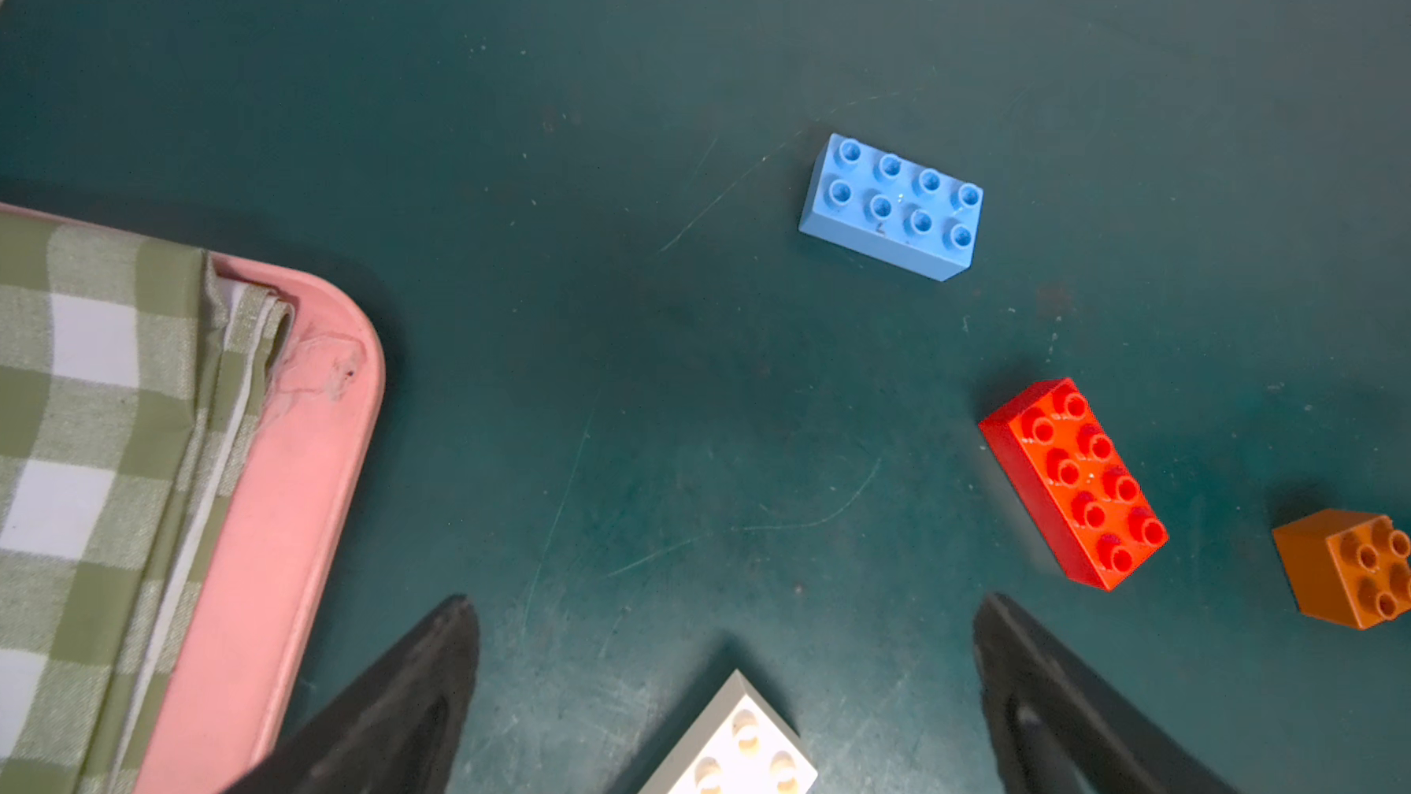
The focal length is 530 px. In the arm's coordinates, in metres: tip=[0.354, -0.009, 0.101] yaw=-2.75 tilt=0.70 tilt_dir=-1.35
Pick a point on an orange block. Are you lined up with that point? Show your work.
Orange block: pixel (1343, 552)
Going straight down, the gripper lands at: (689, 556)
Offset right in the picture ≈ 0.240 m
Offset up in the picture ≈ -0.002 m
Picture right, in the arm's axes = (cos(yaw), sin(yaw)) = (cos(-2.75), sin(-2.75)) = (-0.924, -0.382)
Picture up, in the arm's axes = (-sin(yaw), cos(yaw)) = (0.382, -0.924)
Move = offset right × picture right + offset up × picture up = 0.240 × (-0.924, -0.382) + (-0.002) × (0.382, -0.924) = (-0.223, -0.090) m
Goal = tip + move = (0.354, -0.009) + (-0.223, -0.090) = (0.131, -0.099) m
Distance to move = √((-0.223)² + (-0.090)²) = 0.240 m
Lined up (within 0.02 m)? 0.240 ≥ 0.02, so no
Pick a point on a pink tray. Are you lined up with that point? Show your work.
Pink tray: pixel (262, 591)
Going straight down, the gripper lands at: (689, 556)
Offset right in the picture ≈ -0.127 m
Offset up in the picture ≈ -0.005 m
Picture right, in the arm's axes = (cos(yaw), sin(yaw)) = (cos(-2.75), sin(-2.75)) = (-0.924, -0.382)
Picture up, in the arm's axes = (-sin(yaw), cos(yaw)) = (0.382, -0.924)
Move = offset right × picture right + offset up × picture up = -0.127 × (-0.924, -0.382) + (-0.005) × (0.382, -0.924) = (0.115, 0.053) m
Goal = tip + move = (0.354, -0.009) + (0.115, 0.053) = (0.469, 0.044) m
Distance to move = √(0.115² + 0.053²) = 0.127 m
Lined up (within 0.02 m)? 0.127 ≥ 0.02, so no
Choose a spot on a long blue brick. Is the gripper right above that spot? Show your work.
Long blue brick: pixel (886, 207)
Going straight down, the gripper lands at: (689, 556)
Offset right in the picture ≈ 0.069 m
Offset up in the picture ≈ 0.115 m
Picture right, in the arm's axes = (cos(yaw), sin(yaw)) = (cos(-2.75), sin(-2.75)) = (-0.924, -0.382)
Picture up, in the arm's axes = (-sin(yaw), cos(yaw)) = (0.382, -0.924)
Move = offset right × picture right + offset up × picture up = 0.069 × (-0.924, -0.382) + 0.115 × (0.382, -0.924) = (-0.020, -0.133) m
Goal = tip + move = (0.354, -0.009) + (-0.020, -0.133) = (0.334, -0.142) m
Distance to move = √((-0.020)² + (-0.133)²) = 0.134 m
Lined up (within 0.02 m)? 0.134 ≥ 0.02, so no
